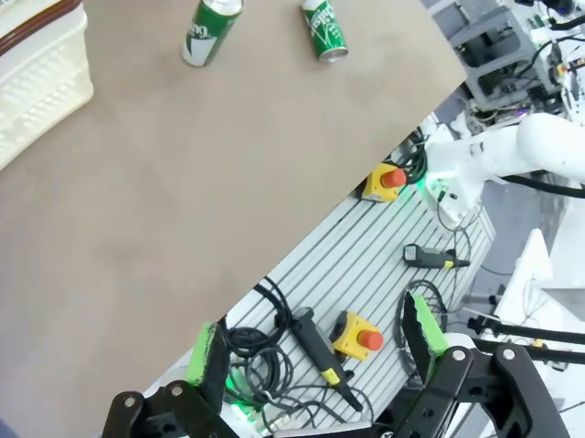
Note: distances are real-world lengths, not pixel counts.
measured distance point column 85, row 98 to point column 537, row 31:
250.6 cm.
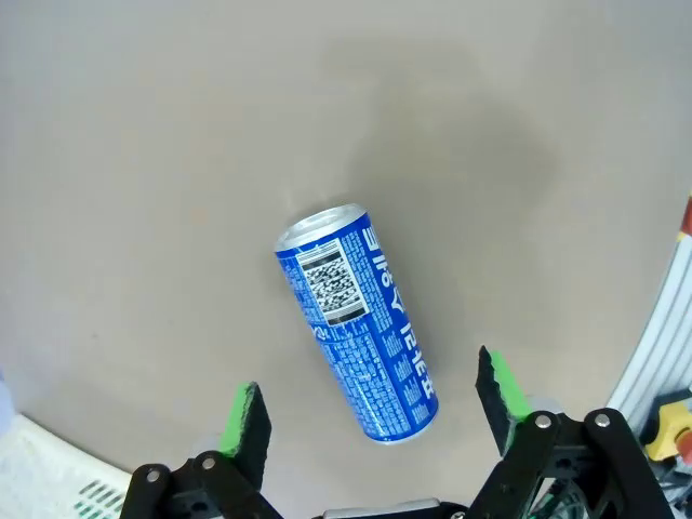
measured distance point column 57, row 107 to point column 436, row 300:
31.3 cm.
